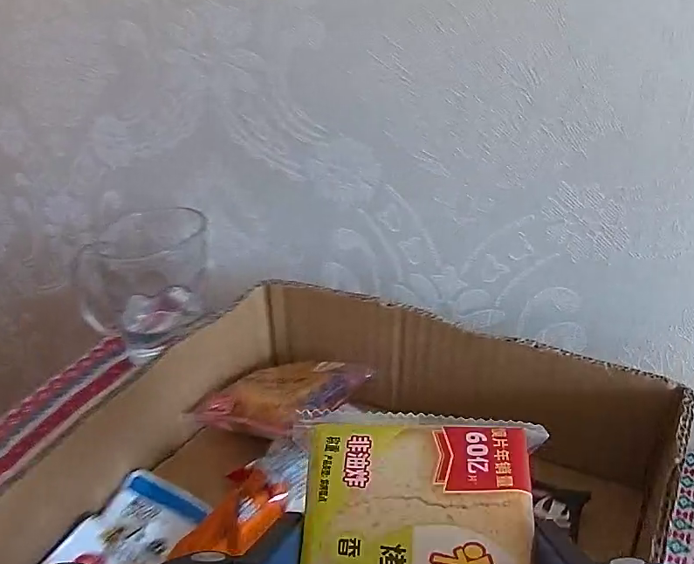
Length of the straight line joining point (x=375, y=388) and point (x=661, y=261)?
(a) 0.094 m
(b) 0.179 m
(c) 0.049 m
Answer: (b)
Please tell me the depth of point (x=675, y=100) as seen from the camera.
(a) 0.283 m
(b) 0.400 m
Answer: (a)
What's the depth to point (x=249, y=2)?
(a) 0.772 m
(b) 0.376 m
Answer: (b)
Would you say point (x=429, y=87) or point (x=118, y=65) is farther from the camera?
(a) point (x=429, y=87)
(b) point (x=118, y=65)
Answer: (b)
